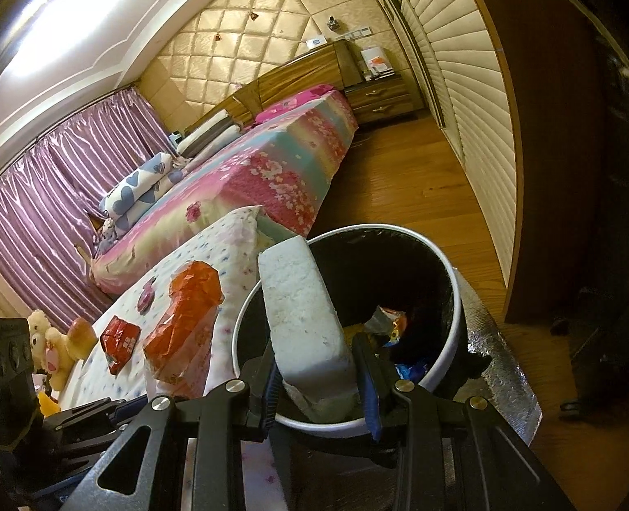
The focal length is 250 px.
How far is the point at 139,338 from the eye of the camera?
0.292 metres

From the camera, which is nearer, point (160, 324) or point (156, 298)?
point (160, 324)

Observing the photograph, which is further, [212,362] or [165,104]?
[165,104]

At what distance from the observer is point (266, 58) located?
79.39 inches

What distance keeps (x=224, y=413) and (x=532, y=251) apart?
51.0 cm

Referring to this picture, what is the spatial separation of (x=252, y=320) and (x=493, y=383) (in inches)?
13.57

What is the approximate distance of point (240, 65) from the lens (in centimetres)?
210.2

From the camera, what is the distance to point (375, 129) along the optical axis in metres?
2.008

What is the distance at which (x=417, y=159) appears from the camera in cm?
130.2

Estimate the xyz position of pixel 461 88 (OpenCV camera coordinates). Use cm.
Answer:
(46.3, -54.7, 58.3)

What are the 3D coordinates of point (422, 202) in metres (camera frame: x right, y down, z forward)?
(0.462, -0.236, 1.015)

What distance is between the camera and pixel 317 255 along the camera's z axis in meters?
0.279

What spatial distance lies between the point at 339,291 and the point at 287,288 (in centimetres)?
18.6

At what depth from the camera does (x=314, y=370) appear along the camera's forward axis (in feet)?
0.274

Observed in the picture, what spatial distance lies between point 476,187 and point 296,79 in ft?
6.514

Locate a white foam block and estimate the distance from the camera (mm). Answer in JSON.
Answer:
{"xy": [303, 311], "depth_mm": 101}

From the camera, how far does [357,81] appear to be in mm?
1864
